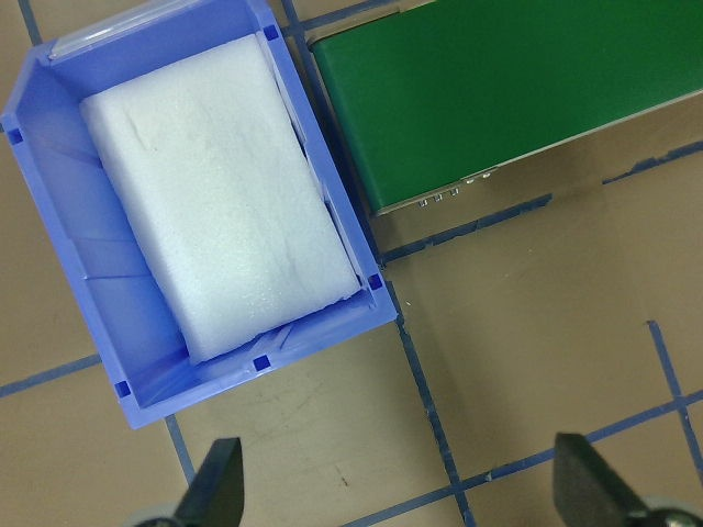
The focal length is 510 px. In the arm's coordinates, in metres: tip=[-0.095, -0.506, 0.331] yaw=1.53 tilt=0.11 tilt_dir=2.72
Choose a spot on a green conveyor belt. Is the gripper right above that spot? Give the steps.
Green conveyor belt: at (447, 88)
Going straight down, the gripper lands at: (354, 323)
Gap right in the image ≈ 0.077 m
Gap up in the image ≈ 0.203 m
Image right, in the arm's axes = (cos(yaw), sin(yaw)) = (cos(1.53), sin(1.53)) = (0.041, 0.999)
Image up, in the arm's axes = (-sin(yaw), cos(yaw)) = (-0.999, 0.041)
Move = gap right × image right + gap up × image up = 0.077 × (0.041, 0.999) + 0.203 × (-0.999, 0.041) = (-0.200, 0.085) m
New position = tip + move = (-0.095, -0.506) + (-0.200, 0.085) = (-0.295, -0.421) m
Length of the move = √((-0.200)² + 0.085²) = 0.217 m
Lined up (within 0.02 m)? 0.217 ≥ 0.02, so no
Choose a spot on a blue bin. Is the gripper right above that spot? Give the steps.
Blue bin: at (133, 326)
Going straight down, the gripper lands at: (354, 323)
Gap right in the image ≈ -0.173 m
Gap up in the image ≈ 0.012 m
Image right, in the arm's axes = (cos(yaw), sin(yaw)) = (cos(1.53), sin(1.53)) = (0.041, 0.999)
Image up, in the arm's axes = (-sin(yaw), cos(yaw)) = (-0.999, 0.041)
Move = gap right × image right + gap up × image up = -0.173 × (0.041, 0.999) + 0.012 × (-0.999, 0.041) = (-0.019, -0.172) m
New position = tip + move = (-0.095, -0.506) + (-0.019, -0.172) = (-0.114, -0.678) m
Length of the move = √((-0.019)² + (-0.172)²) = 0.173 m
Lined up (within 0.02 m)? 0.173 ≥ 0.02, so no
